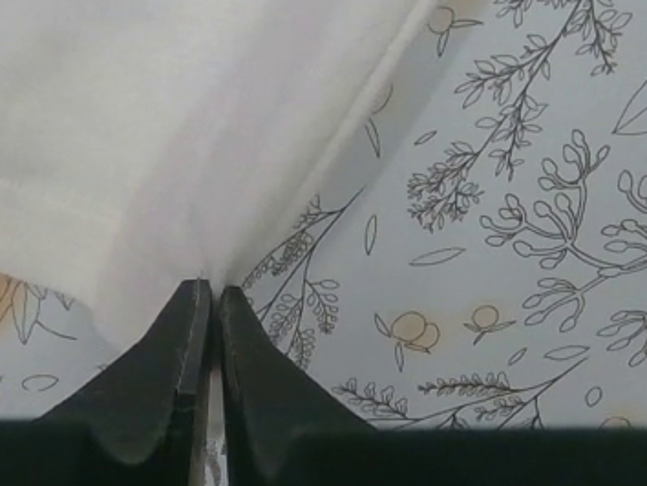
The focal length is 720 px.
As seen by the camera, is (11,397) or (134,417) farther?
(11,397)

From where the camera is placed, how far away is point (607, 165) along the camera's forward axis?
0.612 feet

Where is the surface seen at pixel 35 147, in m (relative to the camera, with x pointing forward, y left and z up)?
(0.168, 0.071, 0.024)

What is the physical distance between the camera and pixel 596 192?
0.189 m

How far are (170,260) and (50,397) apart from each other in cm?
6.0

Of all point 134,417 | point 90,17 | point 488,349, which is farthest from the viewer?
point 488,349

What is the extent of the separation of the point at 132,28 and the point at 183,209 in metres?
0.045

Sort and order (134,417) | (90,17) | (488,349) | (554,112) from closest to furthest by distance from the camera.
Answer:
(134,417), (90,17), (554,112), (488,349)

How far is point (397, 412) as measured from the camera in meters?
0.212

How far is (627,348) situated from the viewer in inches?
8.22

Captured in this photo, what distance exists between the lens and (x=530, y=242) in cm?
19.3

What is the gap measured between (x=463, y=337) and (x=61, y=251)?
0.362 feet

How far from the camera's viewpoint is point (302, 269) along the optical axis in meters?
0.191

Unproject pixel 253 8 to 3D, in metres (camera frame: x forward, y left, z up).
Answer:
(0.160, 0.016, 0.053)

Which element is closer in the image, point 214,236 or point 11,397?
point 214,236

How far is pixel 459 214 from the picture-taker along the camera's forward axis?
7.42 inches

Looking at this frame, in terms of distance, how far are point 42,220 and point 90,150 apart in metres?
0.023

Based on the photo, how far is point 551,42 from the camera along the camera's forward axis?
0.173 metres

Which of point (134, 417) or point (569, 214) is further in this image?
point (569, 214)

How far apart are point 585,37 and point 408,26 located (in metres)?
0.043

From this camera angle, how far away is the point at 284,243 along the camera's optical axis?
0.188 meters

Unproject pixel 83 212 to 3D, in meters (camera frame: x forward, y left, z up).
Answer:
(0.176, 0.061, 0.008)

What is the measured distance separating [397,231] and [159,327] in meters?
0.089
